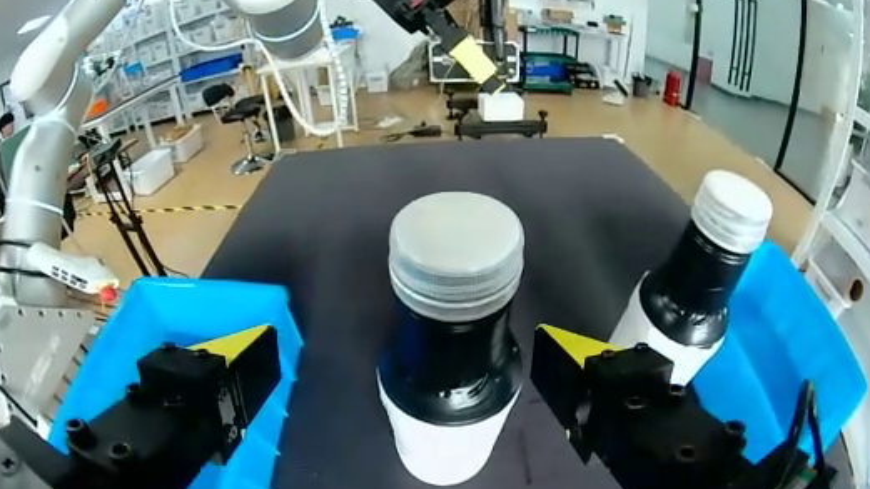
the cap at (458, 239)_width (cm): 3.7
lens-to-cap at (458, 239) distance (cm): 9.7
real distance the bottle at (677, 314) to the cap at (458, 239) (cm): 12.4
